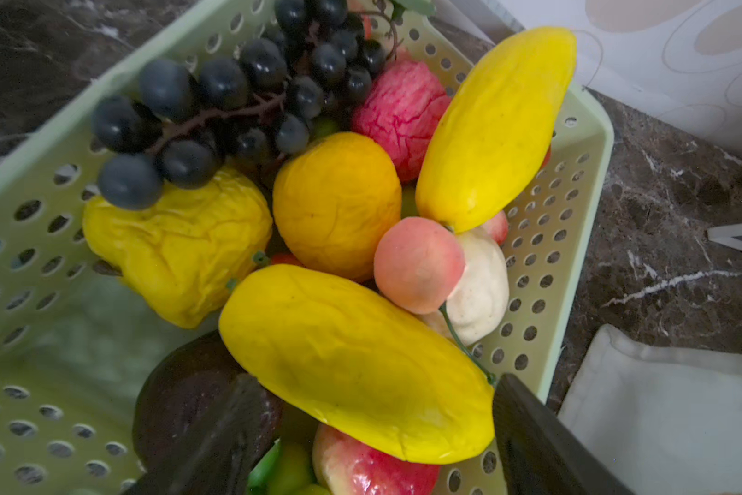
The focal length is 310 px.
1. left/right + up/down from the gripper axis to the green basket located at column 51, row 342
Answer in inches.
left by 5.8 in / down by 1.0 in
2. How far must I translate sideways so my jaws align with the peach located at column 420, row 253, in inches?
right by 0.8 in
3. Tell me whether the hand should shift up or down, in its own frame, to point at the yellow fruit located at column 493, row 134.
up
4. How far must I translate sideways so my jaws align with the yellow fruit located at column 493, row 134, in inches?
right by 2.2 in
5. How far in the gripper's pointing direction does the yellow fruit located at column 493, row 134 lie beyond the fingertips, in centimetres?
around 7.8 cm
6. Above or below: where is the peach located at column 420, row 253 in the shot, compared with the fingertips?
above
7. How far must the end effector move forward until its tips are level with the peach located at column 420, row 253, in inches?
around 1.8 in
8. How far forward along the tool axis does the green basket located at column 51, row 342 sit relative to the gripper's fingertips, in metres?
around 0.044 m
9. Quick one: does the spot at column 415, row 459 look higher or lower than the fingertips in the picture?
lower
